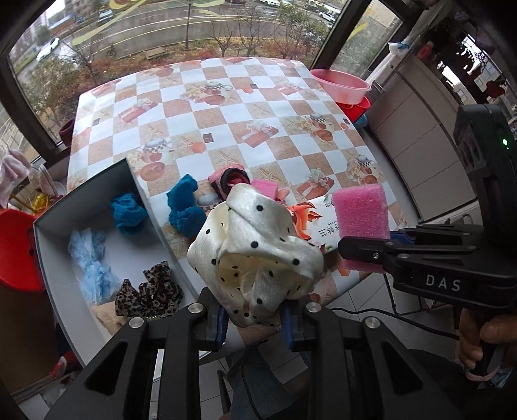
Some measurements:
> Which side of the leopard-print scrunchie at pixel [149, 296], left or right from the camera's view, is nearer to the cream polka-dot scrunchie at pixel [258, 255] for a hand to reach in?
right
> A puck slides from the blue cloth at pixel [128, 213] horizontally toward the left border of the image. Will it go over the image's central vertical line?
no
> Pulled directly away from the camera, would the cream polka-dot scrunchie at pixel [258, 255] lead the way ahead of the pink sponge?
no
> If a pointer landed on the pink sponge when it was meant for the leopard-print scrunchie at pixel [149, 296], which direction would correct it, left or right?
left
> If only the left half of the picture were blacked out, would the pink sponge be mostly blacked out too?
no
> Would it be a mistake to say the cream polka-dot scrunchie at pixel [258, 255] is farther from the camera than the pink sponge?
yes
